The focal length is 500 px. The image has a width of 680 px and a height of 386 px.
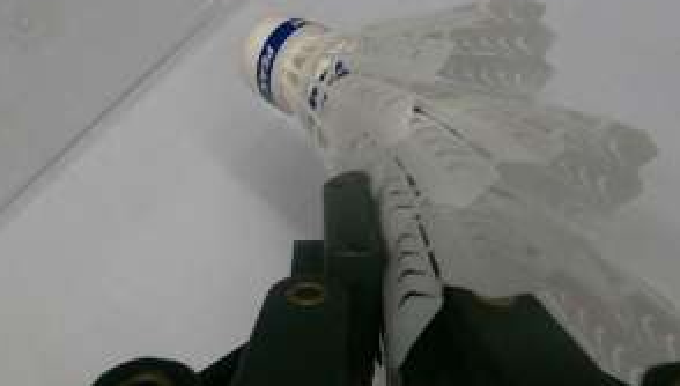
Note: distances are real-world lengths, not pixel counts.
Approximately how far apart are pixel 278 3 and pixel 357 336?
0.570 feet

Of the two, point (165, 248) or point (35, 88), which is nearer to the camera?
point (165, 248)

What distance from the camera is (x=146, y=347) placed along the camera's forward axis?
0.523 feet

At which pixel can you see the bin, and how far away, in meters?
(17, 75), 0.222 meters

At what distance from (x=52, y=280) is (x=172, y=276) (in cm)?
4.6

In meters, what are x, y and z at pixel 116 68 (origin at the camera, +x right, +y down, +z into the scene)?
(-0.095, -0.053, 0.214)

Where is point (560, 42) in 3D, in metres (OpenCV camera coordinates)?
(0.079, -0.054, 0.183)

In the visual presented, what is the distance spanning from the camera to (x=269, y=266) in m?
0.164

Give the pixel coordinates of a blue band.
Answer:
[276, 49]

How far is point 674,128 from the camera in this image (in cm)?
16.2

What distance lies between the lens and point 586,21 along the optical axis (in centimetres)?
18.5

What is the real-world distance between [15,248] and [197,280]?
0.076 metres

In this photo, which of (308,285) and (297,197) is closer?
(308,285)

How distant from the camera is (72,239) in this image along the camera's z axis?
182mm

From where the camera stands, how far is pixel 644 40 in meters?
0.178

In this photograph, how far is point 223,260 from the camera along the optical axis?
0.168 meters

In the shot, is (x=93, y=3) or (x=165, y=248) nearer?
(x=165, y=248)

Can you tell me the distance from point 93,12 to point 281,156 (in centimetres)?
12.6

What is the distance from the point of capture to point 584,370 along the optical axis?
0.058 meters
